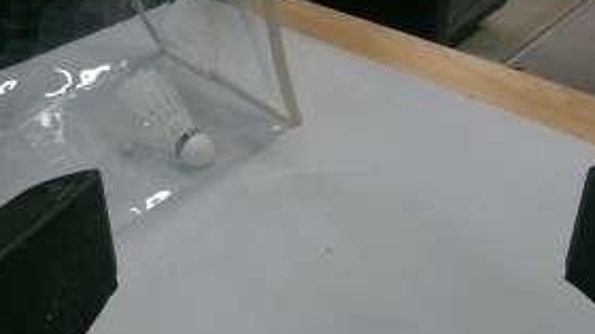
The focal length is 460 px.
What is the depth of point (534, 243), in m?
0.289
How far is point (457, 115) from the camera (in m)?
0.387
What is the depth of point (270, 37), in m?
0.335
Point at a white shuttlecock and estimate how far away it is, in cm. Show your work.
Position in the image: (162, 128)
Endpoints: (138, 141), (186, 109)
Apparent size = sqrt((186 - 138)**2 + (141 - 109)**2) = 58 px
Real size ~ 5.2 cm
Depth = focal length * real size / apparent size = 460 * 5.2 / 58 = 41.2 cm
